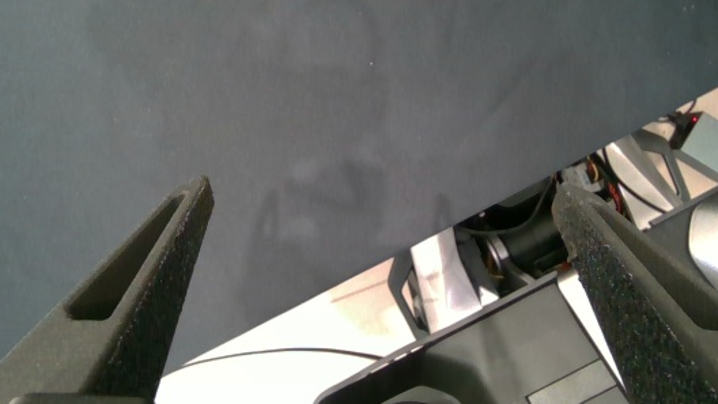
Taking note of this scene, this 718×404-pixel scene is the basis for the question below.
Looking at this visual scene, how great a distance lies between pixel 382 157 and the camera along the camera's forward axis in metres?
0.28

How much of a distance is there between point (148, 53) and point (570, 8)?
26.2 centimetres

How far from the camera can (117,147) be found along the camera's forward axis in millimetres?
265

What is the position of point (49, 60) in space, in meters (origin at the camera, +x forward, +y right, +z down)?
(0.256, -0.184, -0.084)

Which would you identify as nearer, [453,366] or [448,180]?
[448,180]

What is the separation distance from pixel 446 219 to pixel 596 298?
0.599ft

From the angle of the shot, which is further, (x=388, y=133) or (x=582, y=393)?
(x=582, y=393)

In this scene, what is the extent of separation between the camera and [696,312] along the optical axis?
8.4 cm

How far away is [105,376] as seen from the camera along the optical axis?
6.6 centimetres

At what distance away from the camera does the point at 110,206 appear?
0.27 metres

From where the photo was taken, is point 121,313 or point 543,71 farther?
point 543,71

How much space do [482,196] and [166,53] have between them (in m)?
0.21

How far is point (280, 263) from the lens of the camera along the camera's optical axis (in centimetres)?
28.0

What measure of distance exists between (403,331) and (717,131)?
3.000 ft

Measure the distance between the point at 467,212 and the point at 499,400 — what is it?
144 millimetres

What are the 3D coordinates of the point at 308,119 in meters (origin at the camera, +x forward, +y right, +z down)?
(0.274, -0.032, -0.051)

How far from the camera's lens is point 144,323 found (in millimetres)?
80

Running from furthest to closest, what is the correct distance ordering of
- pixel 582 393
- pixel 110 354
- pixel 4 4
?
1. pixel 582 393
2. pixel 4 4
3. pixel 110 354

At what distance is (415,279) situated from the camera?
0.84 metres

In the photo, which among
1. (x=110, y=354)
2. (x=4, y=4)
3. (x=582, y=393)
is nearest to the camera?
(x=110, y=354)

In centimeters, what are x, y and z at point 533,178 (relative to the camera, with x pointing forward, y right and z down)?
(28.9, 11.3, -1.5)

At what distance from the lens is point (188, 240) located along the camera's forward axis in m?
0.10

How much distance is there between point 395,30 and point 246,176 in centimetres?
12.8
